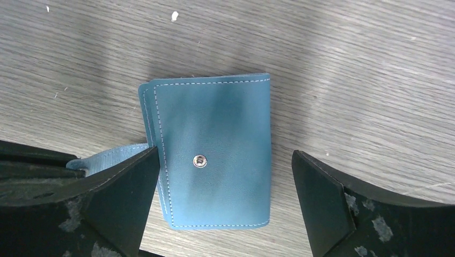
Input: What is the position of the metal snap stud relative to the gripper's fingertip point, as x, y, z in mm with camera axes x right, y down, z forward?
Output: (-15, 2, -5)
